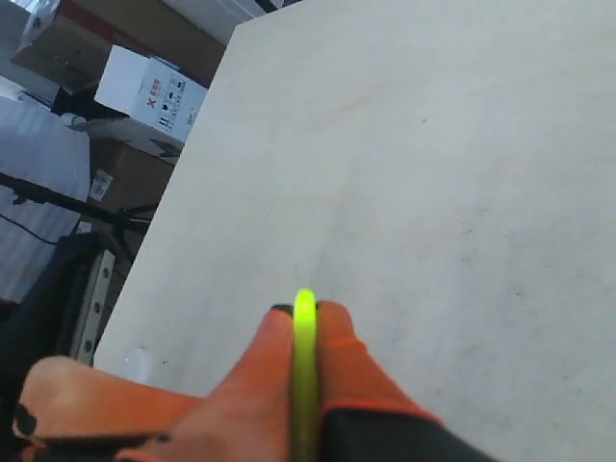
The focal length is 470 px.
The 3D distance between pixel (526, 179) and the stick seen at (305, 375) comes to 32 cm.
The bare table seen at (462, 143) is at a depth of 42 cm.
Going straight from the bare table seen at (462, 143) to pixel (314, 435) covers 36 cm.
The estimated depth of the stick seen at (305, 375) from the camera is 10 cm.
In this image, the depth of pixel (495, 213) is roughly 37 cm.
